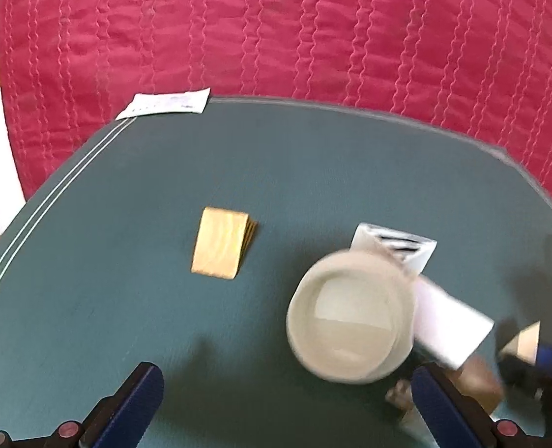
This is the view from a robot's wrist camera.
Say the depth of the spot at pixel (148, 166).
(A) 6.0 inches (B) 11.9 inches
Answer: B
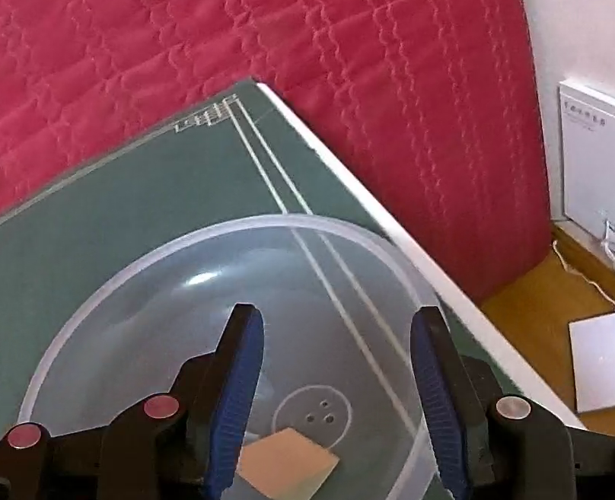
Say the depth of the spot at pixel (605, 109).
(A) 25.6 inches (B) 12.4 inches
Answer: A
